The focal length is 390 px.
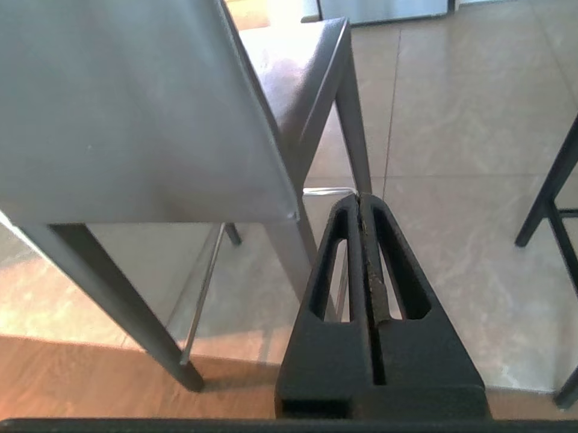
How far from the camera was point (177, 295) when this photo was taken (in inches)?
40.84

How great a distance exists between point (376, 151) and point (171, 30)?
1048mm

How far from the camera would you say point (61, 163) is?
15.51 inches

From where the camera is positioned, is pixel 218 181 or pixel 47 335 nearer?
pixel 218 181

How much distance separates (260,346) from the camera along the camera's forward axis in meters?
0.891

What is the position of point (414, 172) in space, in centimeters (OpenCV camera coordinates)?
(38.1, -13.4, 114.0)

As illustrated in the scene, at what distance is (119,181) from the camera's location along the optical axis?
39.8 cm

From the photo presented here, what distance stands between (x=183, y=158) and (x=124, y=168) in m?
0.068

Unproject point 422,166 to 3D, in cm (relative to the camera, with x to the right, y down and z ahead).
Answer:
(40.7, -15.1, 114.4)

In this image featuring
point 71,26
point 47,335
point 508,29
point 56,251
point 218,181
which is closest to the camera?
point 71,26

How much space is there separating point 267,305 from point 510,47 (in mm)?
1402

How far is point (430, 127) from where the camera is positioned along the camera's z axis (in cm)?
125.7

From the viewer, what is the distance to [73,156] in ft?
1.252

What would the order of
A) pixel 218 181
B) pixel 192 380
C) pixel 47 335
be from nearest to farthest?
pixel 218 181
pixel 192 380
pixel 47 335

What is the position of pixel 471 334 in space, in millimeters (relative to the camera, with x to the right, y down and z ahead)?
(384, 249, 779)

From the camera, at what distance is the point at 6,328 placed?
112.6 cm

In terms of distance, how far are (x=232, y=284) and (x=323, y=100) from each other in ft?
2.143

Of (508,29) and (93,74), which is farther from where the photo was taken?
(508,29)

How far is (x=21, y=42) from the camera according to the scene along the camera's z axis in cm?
30.0

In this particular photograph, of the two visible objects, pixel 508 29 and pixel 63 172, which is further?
pixel 508 29

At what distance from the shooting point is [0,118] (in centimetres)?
36.3

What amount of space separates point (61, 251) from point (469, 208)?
2.992 ft

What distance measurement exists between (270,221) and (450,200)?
784 millimetres
